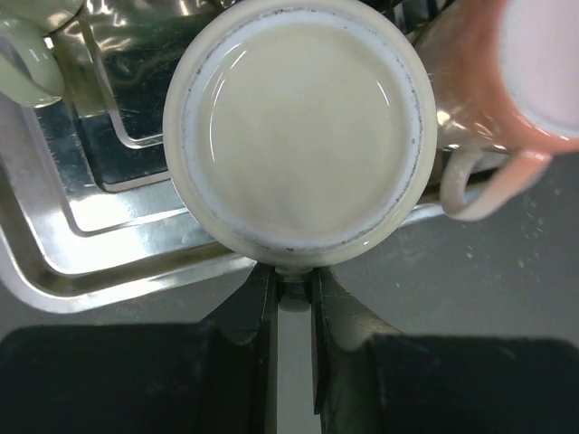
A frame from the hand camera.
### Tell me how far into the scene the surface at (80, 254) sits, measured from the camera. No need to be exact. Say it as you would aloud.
Two hundred thirteen millimetres

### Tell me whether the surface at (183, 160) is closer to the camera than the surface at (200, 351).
No

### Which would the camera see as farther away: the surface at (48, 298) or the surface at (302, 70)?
The surface at (48, 298)

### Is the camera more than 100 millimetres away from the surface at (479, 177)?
Yes

